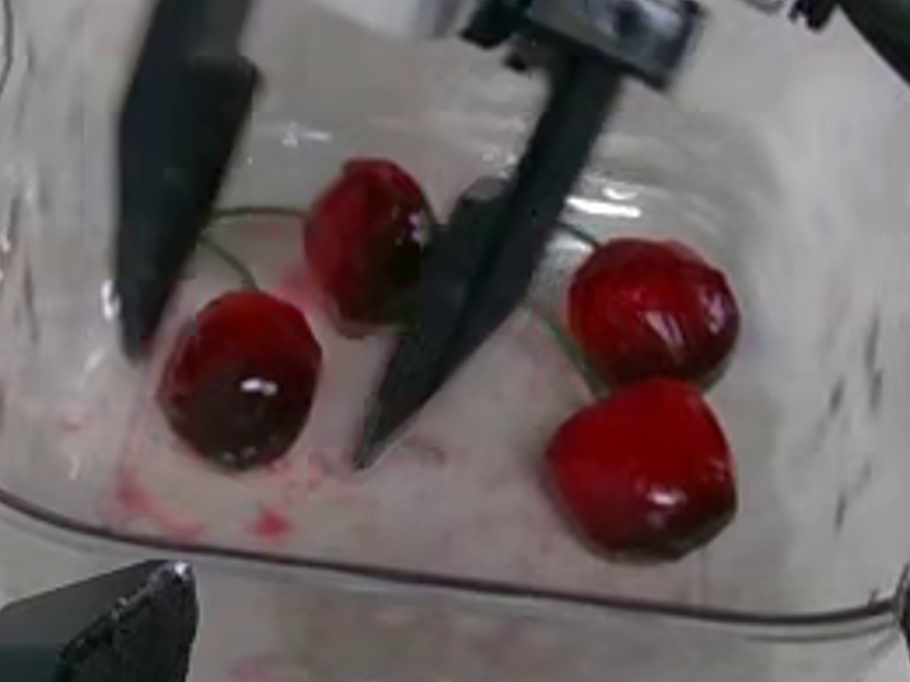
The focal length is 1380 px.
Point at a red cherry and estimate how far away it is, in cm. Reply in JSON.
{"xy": [642, 484], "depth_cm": 23.1}
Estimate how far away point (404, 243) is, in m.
0.25
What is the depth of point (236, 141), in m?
0.22
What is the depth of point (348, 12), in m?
0.13
